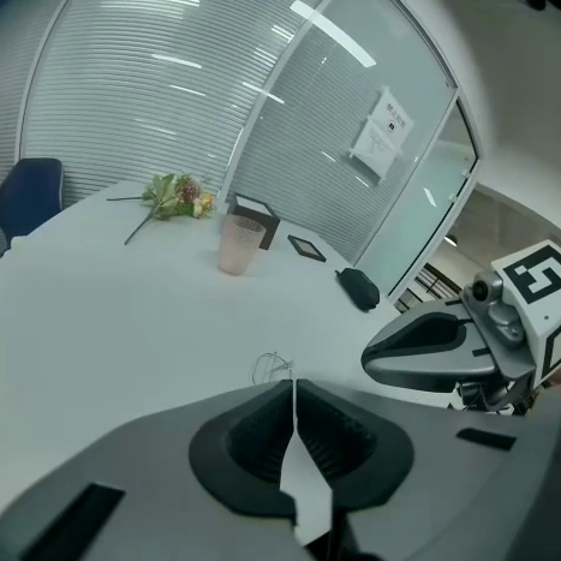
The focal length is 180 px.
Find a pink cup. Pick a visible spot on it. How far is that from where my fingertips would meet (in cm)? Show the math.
Where the fingertips would meet: at (305, 377), depth ≈ 11.0 cm
Pink cup: at (242, 233), depth ≈ 28.5 cm
Forward = object depth - fingertip depth = 28.5 - 11.0 = 17.5 cm
Right of the fingertips ≈ -9.2 cm
Down from the fingertips ≈ -15.4 cm
Total distance = √(forward² + right² + down²) = √(17.5² + (-9.2)² + (-15.4)²) = 25.1 cm
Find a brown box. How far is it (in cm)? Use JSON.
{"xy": [239, 206], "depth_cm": 41.0}
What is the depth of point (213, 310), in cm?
24.6
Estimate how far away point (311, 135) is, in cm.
71.8
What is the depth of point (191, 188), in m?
0.425
